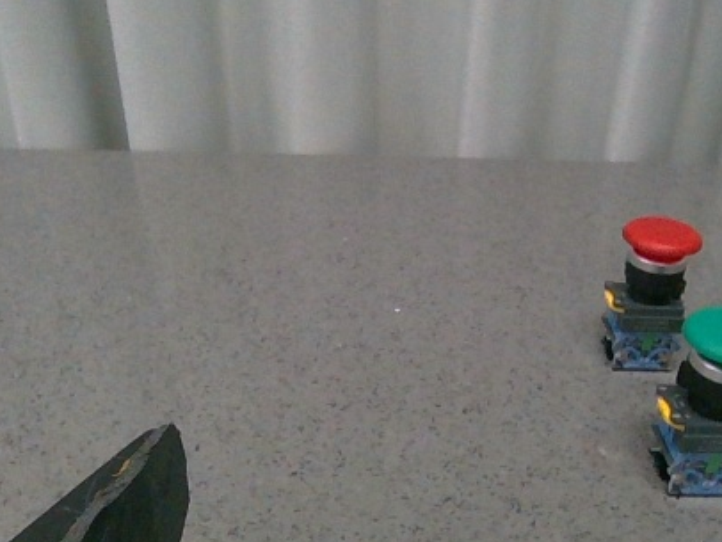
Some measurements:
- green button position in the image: 721,398
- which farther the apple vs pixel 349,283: apple not found
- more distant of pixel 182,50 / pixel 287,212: pixel 182,50
